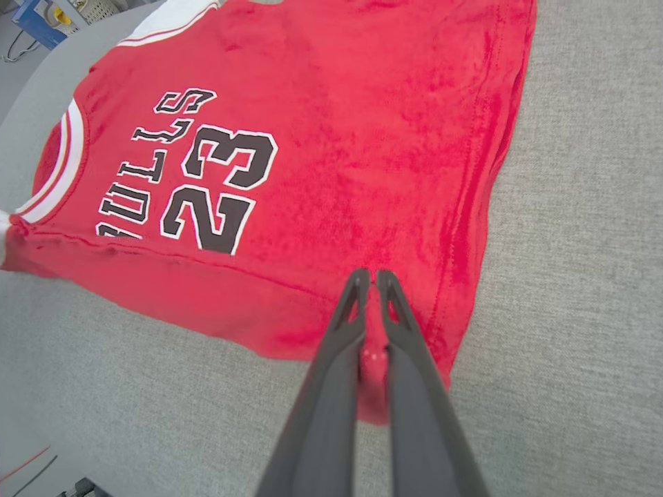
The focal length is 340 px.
Of the point at x=255, y=394 and the point at x=579, y=300, the more distant from the viewpoint is the point at x=255, y=394.
The camera is separated from the point at x=97, y=127 by 31.0cm.
In the comparison between the point at x=99, y=339 and the point at x=348, y=135, the closer to the camera is the point at x=348, y=135.
The camera is separated from the point at x=448, y=155 by 16.3cm.
From the look of it, the point at x=550, y=104 is 15.8cm from the camera.
Between the point at x=550, y=104 and the point at x=348, y=135, the distance is 10.4cm.
